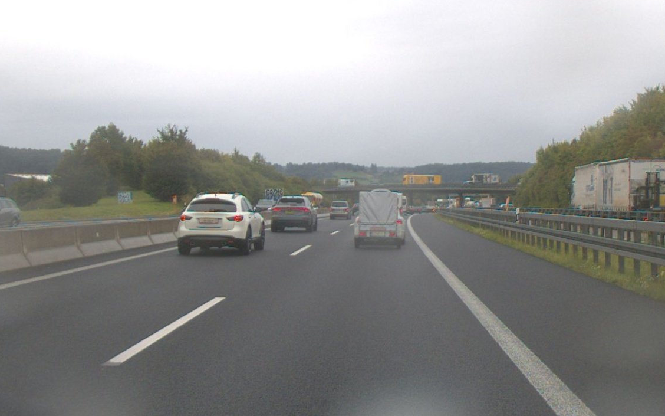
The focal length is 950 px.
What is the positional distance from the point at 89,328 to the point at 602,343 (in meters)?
5.92

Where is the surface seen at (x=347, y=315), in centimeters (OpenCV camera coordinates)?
(21, 140, 1298)

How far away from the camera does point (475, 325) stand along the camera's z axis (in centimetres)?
1176

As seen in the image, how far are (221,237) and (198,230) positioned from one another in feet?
2.17

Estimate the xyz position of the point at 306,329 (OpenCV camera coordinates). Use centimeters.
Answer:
(-31, 138, 1142)

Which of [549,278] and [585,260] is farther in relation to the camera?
[585,260]

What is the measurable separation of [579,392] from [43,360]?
4.98 meters

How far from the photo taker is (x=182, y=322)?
1210 cm

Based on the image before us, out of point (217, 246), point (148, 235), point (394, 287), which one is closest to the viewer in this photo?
point (394, 287)

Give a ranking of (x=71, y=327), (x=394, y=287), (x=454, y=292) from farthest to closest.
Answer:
(x=394, y=287)
(x=454, y=292)
(x=71, y=327)

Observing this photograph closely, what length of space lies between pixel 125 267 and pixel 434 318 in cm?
1076

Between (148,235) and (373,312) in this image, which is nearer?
(373,312)

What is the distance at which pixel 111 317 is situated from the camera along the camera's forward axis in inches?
493

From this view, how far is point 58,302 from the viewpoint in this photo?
1445cm

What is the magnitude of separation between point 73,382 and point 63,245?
15.2 meters

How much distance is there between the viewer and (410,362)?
9018 millimetres

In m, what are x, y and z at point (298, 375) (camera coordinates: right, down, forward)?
(-0.30, 1.41, 8.48)

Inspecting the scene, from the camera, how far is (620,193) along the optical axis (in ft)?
186

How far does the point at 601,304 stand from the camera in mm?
14410

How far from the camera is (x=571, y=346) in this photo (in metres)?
10.0

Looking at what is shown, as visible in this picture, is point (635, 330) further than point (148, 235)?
No

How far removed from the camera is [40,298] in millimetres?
14663

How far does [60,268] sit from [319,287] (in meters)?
6.92
